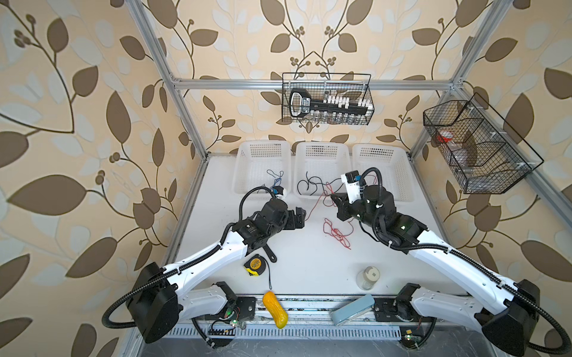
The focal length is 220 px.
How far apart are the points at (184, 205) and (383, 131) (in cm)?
107.1
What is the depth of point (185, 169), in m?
1.075
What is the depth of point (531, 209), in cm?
64.2
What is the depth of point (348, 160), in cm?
106.1
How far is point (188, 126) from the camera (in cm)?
110.0
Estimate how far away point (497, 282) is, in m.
0.414
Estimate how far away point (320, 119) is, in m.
0.891
